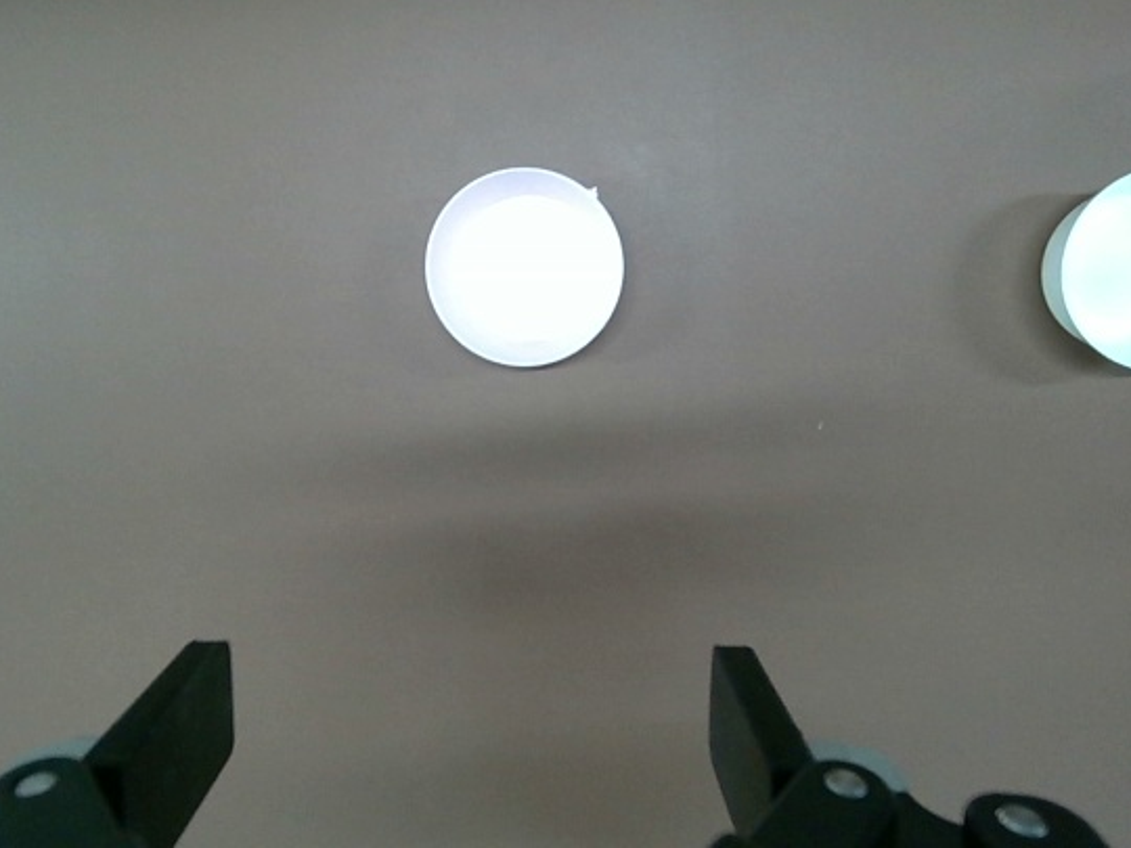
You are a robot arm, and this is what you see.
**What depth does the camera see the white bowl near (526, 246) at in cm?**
53.1 cm.

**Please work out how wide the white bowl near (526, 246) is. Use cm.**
12.5 cm.

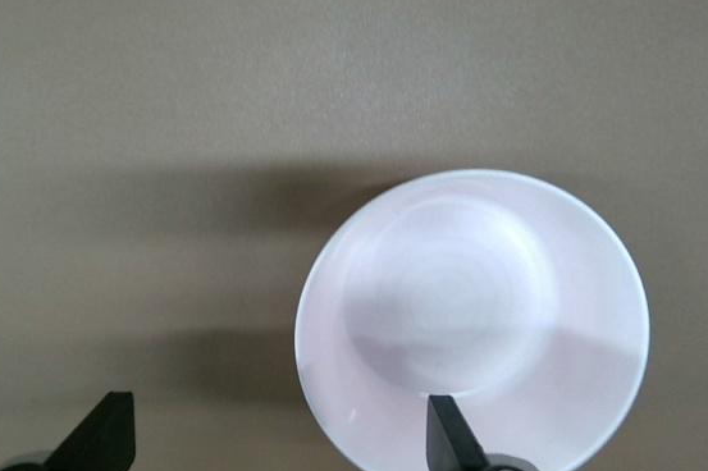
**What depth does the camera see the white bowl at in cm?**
21.2 cm.

